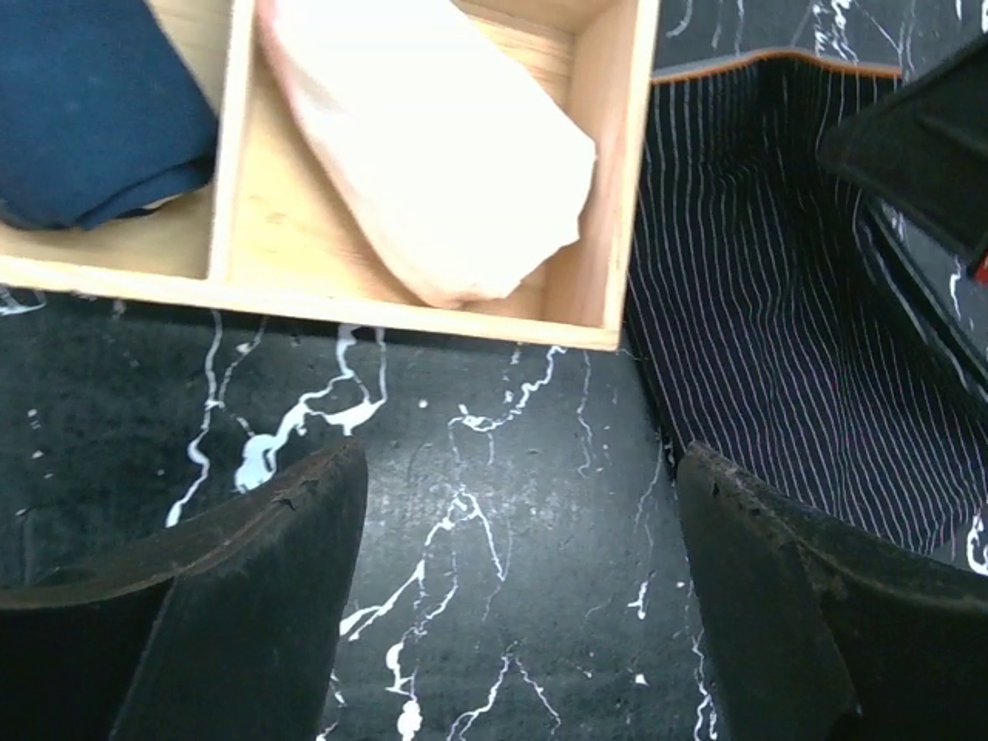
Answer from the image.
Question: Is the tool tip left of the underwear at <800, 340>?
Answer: yes

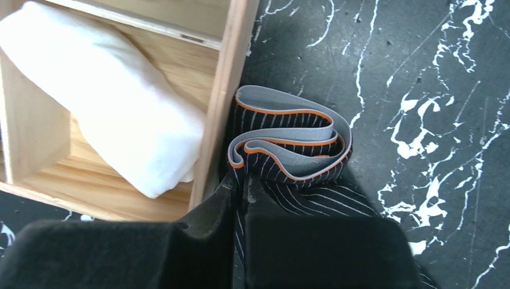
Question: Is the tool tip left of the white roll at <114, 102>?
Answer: no

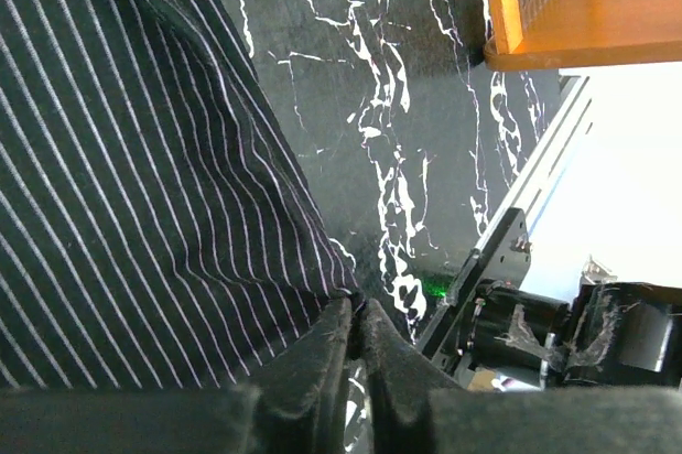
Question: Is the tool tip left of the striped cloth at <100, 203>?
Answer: no

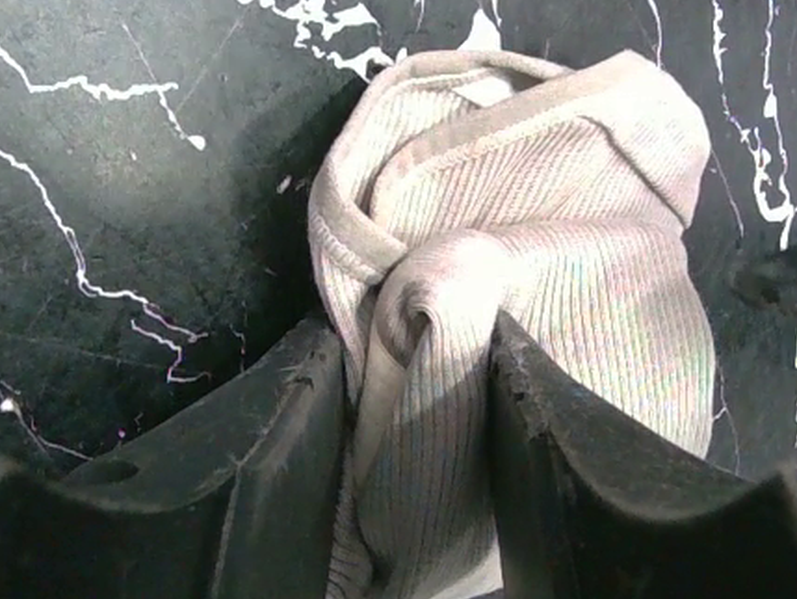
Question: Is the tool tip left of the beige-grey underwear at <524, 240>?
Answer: yes

